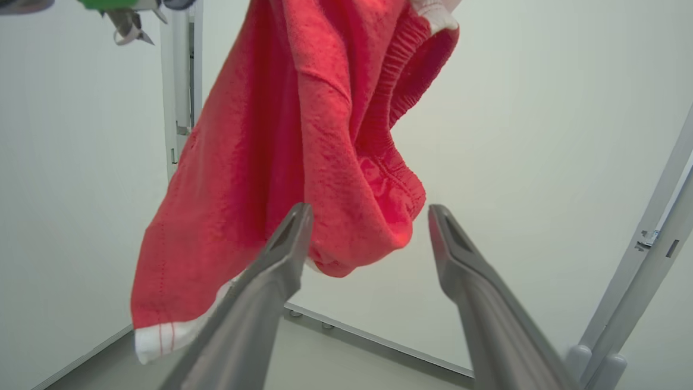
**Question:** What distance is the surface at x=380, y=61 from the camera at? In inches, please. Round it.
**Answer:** The distance from the camera to the surface at x=380, y=61 is 6 in.

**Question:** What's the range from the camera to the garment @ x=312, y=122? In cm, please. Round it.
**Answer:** The z-distance from the camera to the garment @ x=312, y=122 is 13 cm.

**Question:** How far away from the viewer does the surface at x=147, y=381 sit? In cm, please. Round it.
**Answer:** From the viewpoint of this photo, the surface at x=147, y=381 is 64 cm away.

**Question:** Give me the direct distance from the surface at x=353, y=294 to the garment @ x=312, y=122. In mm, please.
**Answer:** The distance of the surface at x=353, y=294 from the garment @ x=312, y=122 is about 664 mm.

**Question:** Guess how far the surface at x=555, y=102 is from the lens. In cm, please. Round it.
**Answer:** The surface at x=555, y=102 appears at a camera distance of 48 cm.

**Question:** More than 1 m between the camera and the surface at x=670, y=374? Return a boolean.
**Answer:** false

